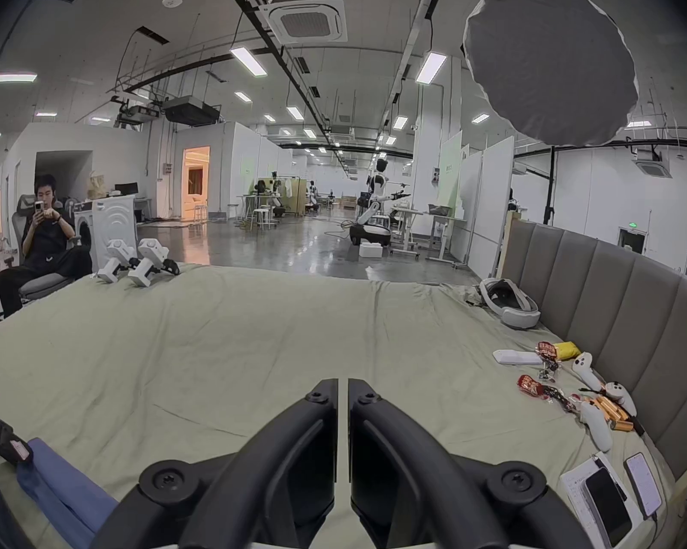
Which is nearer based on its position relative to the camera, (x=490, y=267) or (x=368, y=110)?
(x=490, y=267)

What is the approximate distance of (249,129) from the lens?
631.7 cm

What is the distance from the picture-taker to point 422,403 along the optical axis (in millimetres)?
384

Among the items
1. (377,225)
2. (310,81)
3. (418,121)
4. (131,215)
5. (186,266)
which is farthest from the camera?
(310,81)

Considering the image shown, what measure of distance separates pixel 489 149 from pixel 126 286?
12.279 ft

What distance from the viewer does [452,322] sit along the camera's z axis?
0.69 m

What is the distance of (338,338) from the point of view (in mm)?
575

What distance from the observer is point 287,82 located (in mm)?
5319

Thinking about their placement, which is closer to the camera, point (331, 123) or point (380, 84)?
point (380, 84)

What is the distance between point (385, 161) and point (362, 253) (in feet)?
5.76

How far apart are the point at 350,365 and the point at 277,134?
8.06 metres

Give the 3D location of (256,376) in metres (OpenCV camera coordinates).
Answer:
(-0.163, 0.192, 0.414)

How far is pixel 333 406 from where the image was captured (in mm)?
80

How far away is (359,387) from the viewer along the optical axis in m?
0.09

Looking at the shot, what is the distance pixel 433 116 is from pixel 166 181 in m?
7.65

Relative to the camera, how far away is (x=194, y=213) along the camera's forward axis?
621.1cm

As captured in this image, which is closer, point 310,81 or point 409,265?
point 409,265

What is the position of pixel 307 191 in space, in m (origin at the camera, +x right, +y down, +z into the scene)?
(-1.038, -2.427, 6.813)

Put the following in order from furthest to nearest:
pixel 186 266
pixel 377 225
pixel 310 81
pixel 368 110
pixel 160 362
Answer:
pixel 368 110, pixel 310 81, pixel 377 225, pixel 186 266, pixel 160 362

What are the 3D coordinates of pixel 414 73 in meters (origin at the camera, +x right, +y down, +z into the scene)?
(1.823, -5.240, 4.761)

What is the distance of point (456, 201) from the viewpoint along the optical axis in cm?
341.1

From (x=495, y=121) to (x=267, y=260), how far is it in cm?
751.6

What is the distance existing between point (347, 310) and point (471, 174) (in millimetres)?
3587
